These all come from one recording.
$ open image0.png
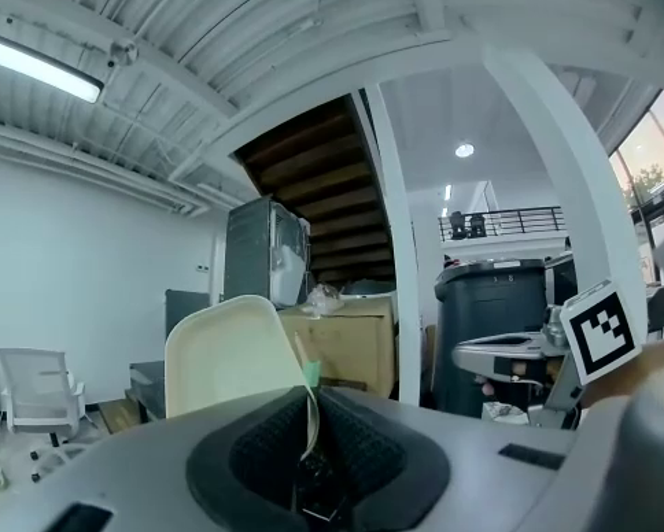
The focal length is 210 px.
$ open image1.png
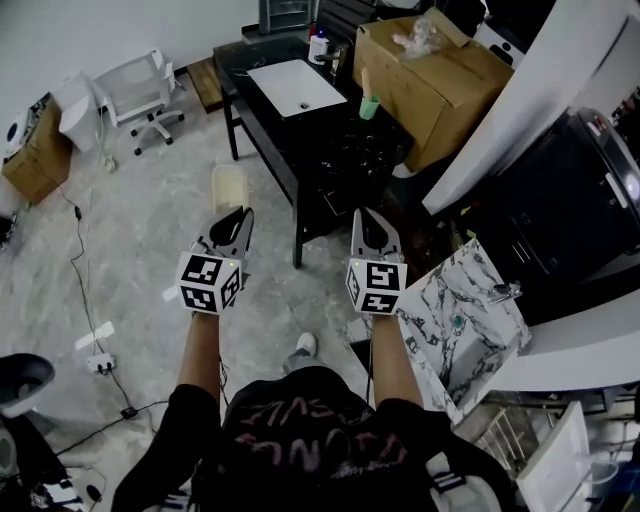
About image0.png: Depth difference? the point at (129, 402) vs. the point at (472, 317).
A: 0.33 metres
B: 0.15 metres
A
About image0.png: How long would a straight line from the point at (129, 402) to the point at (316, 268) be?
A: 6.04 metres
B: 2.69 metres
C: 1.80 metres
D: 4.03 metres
B
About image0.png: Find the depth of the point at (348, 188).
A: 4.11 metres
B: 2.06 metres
B
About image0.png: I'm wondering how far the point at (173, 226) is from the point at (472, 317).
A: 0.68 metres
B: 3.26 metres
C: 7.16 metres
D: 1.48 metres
B
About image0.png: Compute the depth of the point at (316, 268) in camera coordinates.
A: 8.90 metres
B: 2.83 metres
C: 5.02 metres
B
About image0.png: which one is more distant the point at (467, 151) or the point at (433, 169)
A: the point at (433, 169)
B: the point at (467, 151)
A
